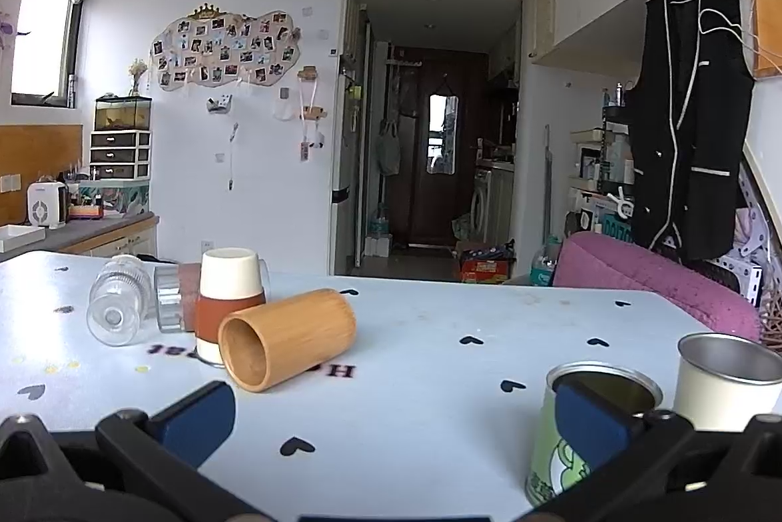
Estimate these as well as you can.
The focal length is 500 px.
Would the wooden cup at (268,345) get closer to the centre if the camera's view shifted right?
no
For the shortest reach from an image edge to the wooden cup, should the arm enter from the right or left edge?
left
